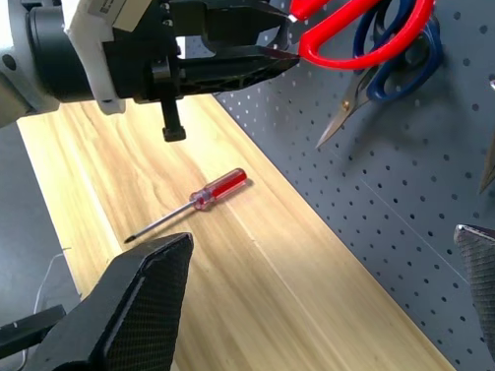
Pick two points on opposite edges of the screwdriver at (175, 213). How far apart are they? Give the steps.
Real size ~ 18.0 cm
Opposite edges: (125, 242), (245, 174)
Apparent size = sqrt((245 - 125)**2 + (242 - 174)**2) = 138 px
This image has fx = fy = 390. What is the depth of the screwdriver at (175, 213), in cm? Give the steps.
Depth = focal length * real size / apparent size = 390 * 18.0 / 138 = 50.9 cm
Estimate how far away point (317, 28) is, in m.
0.251
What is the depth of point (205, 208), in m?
0.498
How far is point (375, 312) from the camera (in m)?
0.435
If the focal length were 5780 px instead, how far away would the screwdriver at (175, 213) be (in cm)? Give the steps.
Depth = focal length * real size / apparent size = 5780 * 18.0 / 138 = 753.9 cm
